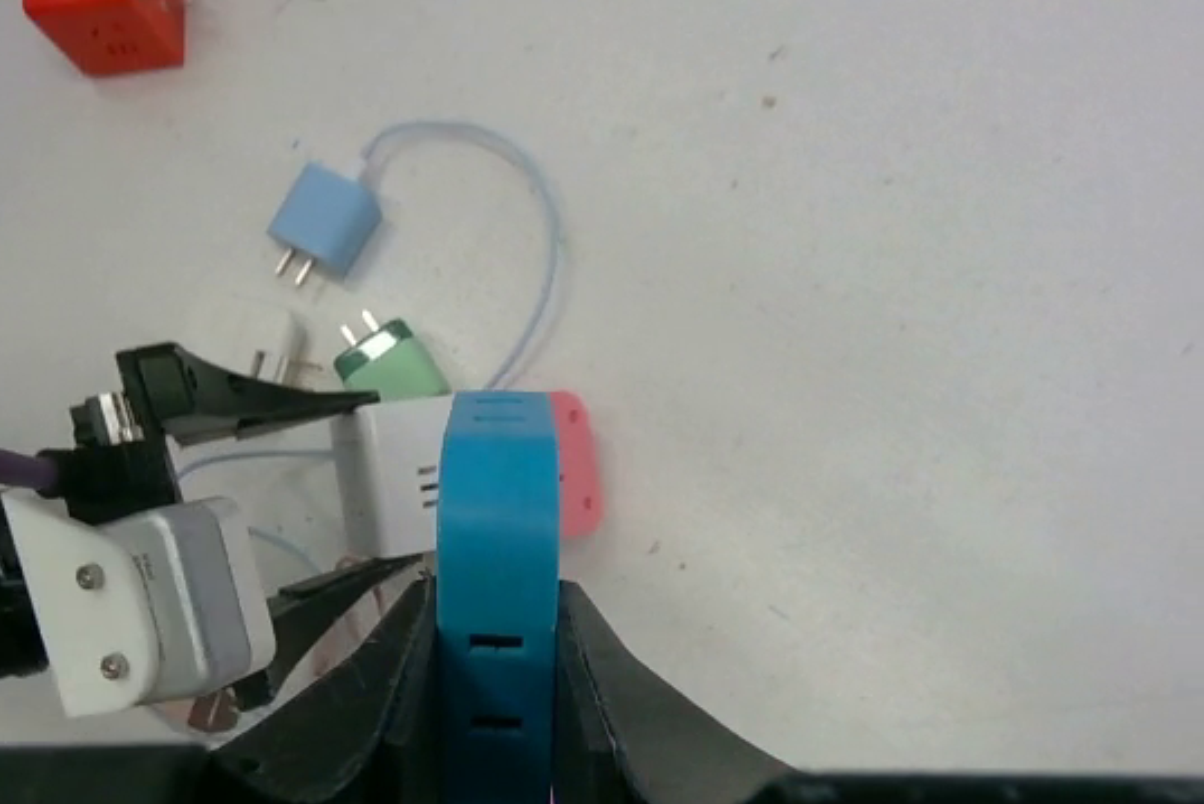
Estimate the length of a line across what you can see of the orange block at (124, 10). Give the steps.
Physical size ≈ 8.1 cm
Edge pixels: (25, 10), (184, 10)
Size in pixels = 184 − 25 = 159 px
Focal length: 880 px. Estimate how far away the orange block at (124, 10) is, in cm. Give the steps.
Depth = focal length × physical size ÷ size in pixels = 880 × 8.1 ÷ 159 = 44.8 cm
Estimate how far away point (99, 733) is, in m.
0.437
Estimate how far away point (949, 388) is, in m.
0.408
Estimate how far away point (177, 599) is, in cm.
18.9
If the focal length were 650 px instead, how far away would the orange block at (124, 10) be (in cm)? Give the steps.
Depth = focal length × physical size ÷ size in pixels = 650 × 8.1 ÷ 159 = 33.1 cm
